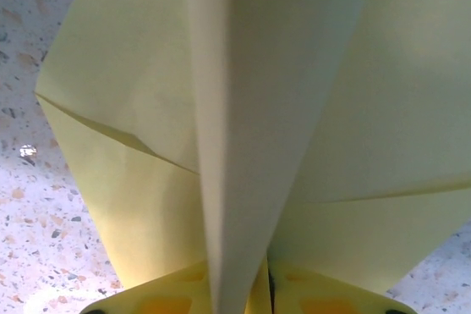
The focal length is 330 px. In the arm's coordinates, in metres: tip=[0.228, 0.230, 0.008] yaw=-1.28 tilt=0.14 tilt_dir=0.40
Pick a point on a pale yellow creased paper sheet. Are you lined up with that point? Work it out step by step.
Pale yellow creased paper sheet: pixel (411, 129)
Where the gripper would land: (243, 276)
Offset right in the picture ≈ 0.040 m
Offset up in the picture ≈ 0.043 m
Picture right, in the arm's axes = (cos(yaw), sin(yaw)) = (cos(-1.28), sin(-1.28)) = (0.287, -0.958)
Picture up, in the arm's axes = (-sin(yaw), cos(yaw)) = (0.958, 0.287)
Move = offset right · picture right + offset up · picture up = 0.040 · (0.287, -0.958) + 0.043 · (0.958, 0.287) = (0.053, -0.026) m
Goal = tip + move = (0.228, 0.230) + (0.053, -0.026) = (0.281, 0.204) m
Length of the move = √(0.053² + (-0.026)²) = 0.059 m
Lined up (within 0.02 m)? 0.059 ≥ 0.02, so no
